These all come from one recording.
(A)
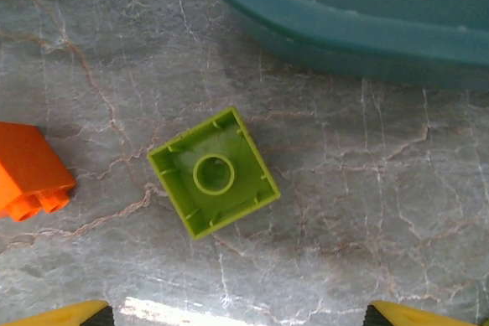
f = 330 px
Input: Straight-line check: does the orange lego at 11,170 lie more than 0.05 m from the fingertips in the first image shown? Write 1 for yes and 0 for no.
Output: 1
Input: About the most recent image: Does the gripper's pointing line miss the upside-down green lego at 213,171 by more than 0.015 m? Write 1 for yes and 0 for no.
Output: 1
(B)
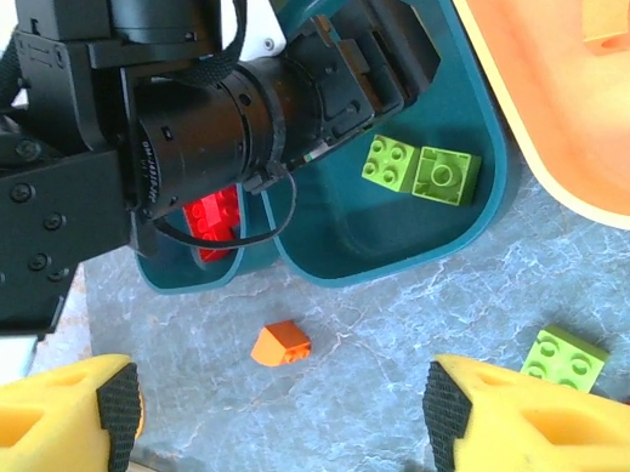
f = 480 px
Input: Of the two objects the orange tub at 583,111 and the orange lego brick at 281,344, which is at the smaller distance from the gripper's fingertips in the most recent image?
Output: orange tub
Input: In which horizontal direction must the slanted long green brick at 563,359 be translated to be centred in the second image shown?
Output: left
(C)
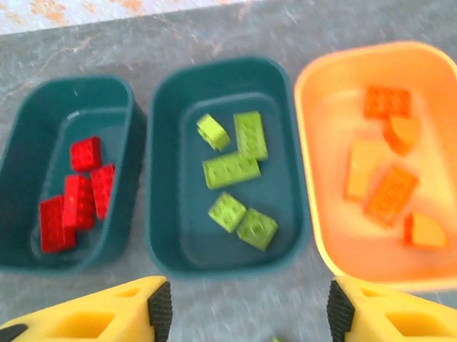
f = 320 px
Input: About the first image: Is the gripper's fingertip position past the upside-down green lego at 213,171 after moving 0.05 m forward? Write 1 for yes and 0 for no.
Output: 1
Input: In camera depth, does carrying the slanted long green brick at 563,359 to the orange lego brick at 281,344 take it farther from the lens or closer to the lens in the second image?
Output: farther
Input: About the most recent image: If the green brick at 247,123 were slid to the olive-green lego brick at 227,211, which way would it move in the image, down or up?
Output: down
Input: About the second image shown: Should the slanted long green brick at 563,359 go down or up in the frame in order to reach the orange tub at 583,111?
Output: up
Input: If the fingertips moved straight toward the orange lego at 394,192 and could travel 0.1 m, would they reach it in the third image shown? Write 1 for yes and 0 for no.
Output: 0
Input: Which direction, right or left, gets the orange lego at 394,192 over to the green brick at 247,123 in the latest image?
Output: left
